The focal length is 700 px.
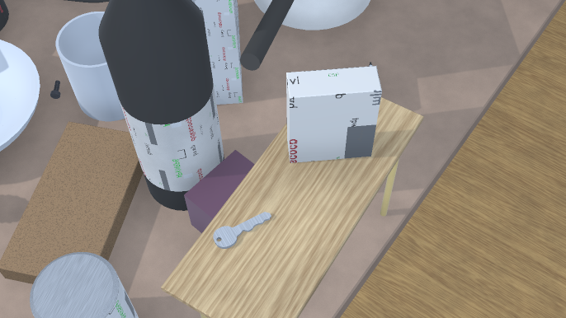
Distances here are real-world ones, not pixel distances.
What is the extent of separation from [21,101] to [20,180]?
0.103 m

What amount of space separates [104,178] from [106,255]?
0.086 m

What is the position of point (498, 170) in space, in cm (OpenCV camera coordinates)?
(49.5, 2.7, 160.0)

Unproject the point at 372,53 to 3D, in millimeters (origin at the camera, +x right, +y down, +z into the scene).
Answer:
(113, -133, 881)

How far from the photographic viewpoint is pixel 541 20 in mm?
910

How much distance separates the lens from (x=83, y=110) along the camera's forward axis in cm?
82.9

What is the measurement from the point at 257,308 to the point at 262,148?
29.5cm

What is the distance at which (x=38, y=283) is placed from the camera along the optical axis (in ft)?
1.942

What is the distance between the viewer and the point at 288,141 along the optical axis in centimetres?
60.3

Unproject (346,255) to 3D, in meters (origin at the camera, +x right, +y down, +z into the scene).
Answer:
(0.066, 0.100, 0.724)

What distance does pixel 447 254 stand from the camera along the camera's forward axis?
1483 mm

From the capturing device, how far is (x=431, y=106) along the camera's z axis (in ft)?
2.730

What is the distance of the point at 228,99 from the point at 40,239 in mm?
265

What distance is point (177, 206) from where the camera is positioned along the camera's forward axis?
74.9 cm

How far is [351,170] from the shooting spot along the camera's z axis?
1.979 feet

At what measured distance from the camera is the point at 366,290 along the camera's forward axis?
1.440 meters
